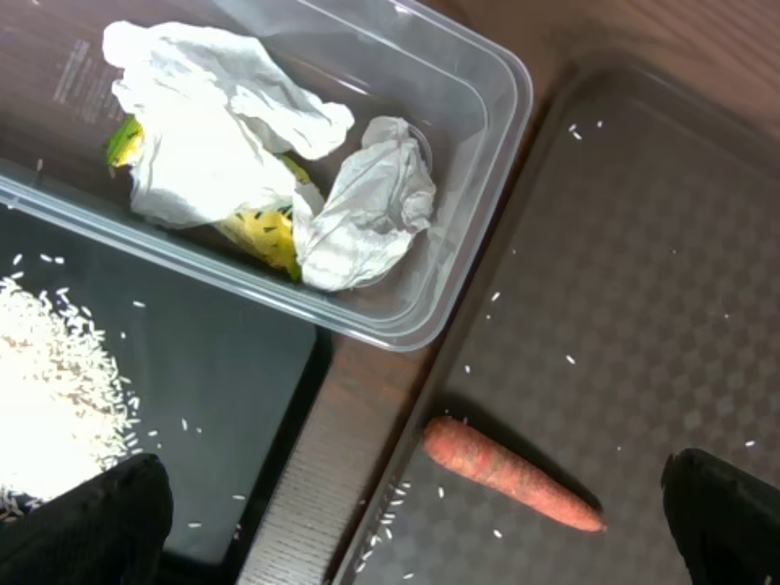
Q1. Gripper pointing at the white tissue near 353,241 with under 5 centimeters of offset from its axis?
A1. yes

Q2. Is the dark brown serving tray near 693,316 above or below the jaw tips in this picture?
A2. The dark brown serving tray near 693,316 appears above the jaw tips in the picture.

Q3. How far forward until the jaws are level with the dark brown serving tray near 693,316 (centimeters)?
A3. Around 22.7 centimeters forward.

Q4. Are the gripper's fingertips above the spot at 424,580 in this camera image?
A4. Yes.

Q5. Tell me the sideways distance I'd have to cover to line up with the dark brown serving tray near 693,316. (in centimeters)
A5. Roughly 18.0 centimeters to the right.

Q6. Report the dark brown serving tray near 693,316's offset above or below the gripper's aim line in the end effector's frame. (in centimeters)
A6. You'd move 9.0 centimeters down.

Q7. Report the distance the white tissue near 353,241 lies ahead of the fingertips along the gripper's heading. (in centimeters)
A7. The white tissue near 353,241: 17.3 centimeters.

